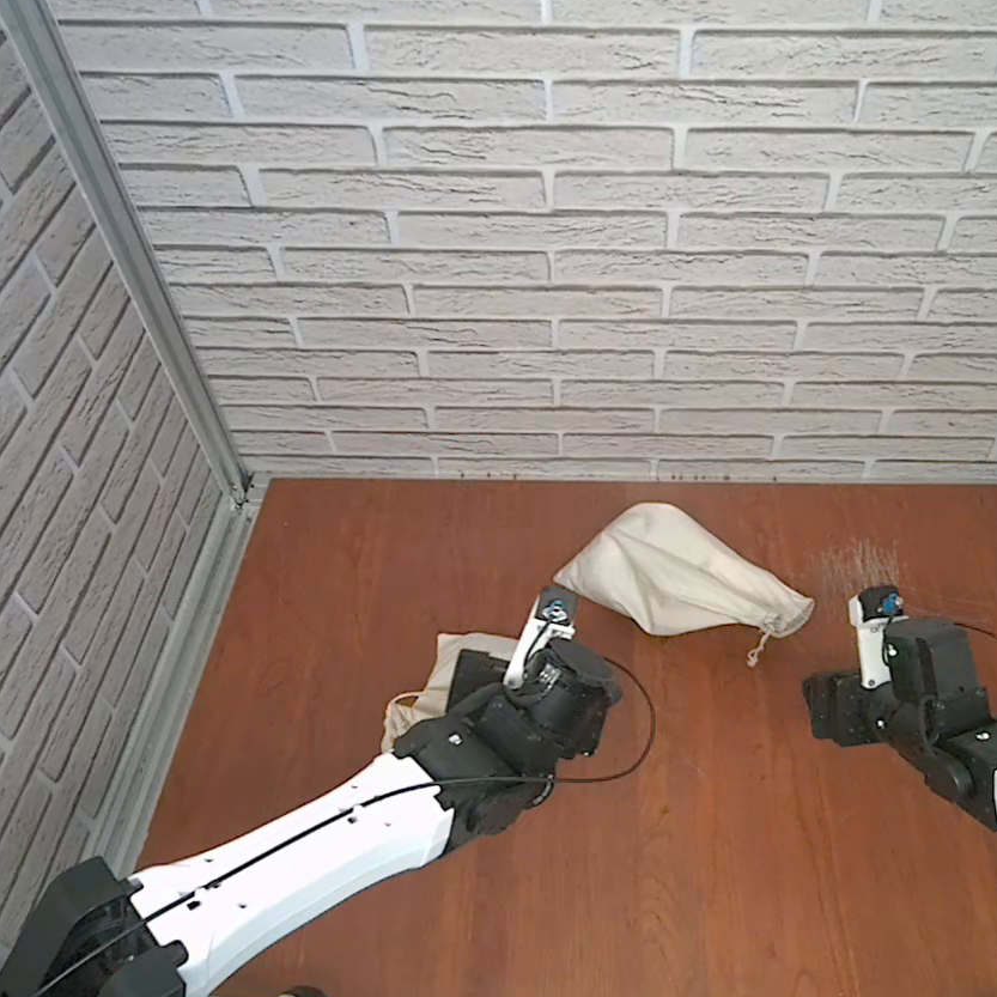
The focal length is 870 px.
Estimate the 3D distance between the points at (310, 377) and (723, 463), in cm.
57.5
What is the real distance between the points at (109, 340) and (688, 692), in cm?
76.4
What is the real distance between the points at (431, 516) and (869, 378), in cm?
61.4
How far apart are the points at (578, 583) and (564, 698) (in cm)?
48.2
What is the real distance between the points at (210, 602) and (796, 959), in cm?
82.9
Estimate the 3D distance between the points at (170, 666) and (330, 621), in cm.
21.0
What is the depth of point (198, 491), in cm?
118.7
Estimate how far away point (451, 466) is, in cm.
124.9
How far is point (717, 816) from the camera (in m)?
0.92
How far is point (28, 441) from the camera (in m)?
0.82
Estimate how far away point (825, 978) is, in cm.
82.4
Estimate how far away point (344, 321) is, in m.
1.07
